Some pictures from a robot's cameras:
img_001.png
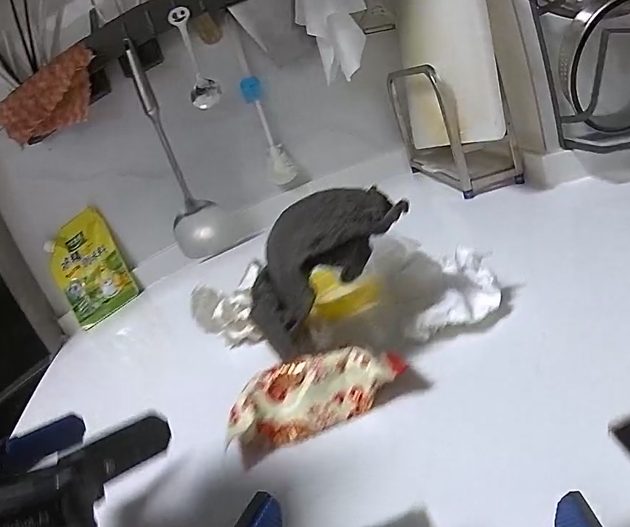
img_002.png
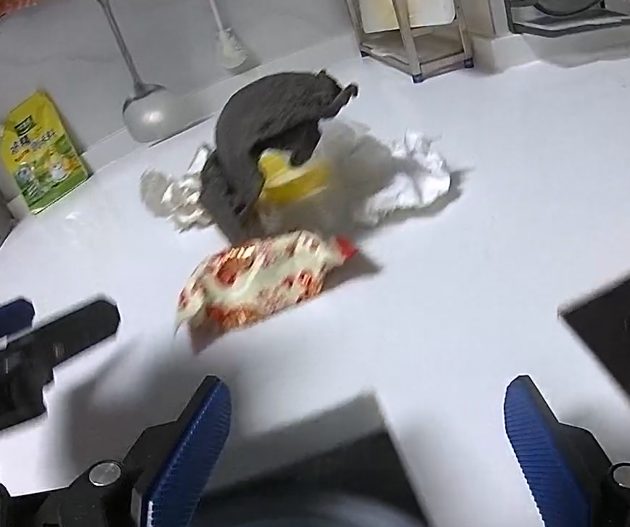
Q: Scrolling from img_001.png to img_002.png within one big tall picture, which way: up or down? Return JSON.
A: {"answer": "down"}
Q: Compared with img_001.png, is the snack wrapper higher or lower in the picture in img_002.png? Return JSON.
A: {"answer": "higher"}
